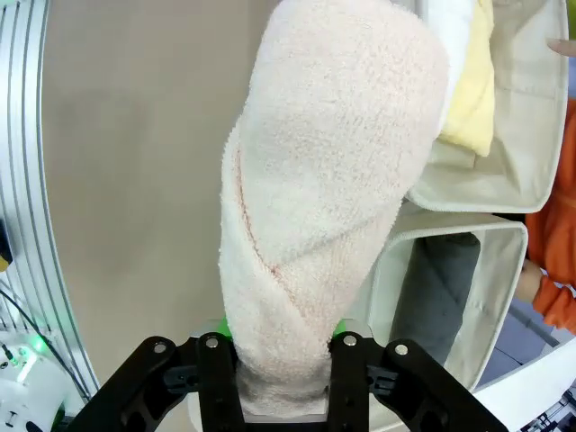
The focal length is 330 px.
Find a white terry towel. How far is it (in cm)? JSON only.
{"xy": [328, 144], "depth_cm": 9.3}
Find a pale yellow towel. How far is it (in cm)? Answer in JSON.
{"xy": [469, 126], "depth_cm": 30.9}
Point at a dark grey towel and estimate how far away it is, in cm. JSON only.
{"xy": [436, 283], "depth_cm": 36.6}
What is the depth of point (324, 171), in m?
0.094
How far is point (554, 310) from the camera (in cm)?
49.0
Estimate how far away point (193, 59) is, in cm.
28.4
